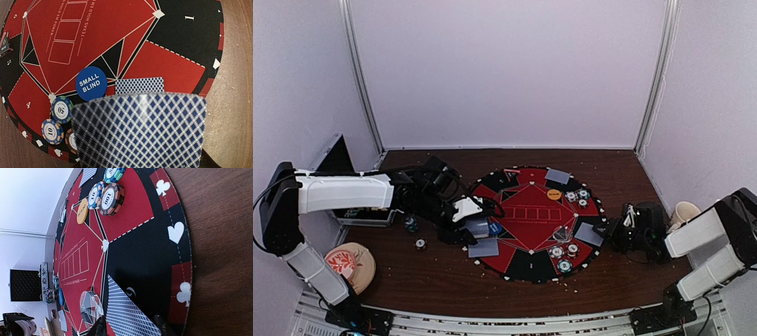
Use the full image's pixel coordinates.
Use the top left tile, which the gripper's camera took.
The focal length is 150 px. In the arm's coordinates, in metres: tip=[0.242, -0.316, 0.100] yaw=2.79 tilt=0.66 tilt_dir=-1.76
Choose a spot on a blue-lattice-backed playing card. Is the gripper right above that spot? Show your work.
Blue-lattice-backed playing card: at (141, 133)
Where the gripper would land: (146, 143)
Error right in the picture ≈ 0.002 m
Error up in the picture ≈ 0.016 m
Picture right, in the arm's axes = (cos(yaw), sin(yaw)) = (cos(2.79), sin(2.79)) = (-0.939, 0.344)
Picture up, in the arm's axes = (-sin(yaw), cos(yaw)) = (-0.344, -0.939)
Move = error right × picture right + error up × picture up = 0.002 × (-0.939, 0.344) + 0.016 × (-0.344, -0.939) = (-0.007, -0.014) m
Goal = tip + move = (0.242, -0.316) + (-0.007, -0.014) = (0.235, -0.330) m
Distance to move = √((-0.007)² + (-0.014)²) = 0.016 m
Lined up (within 0.02 m)? 0.016 < 0.02, so yes
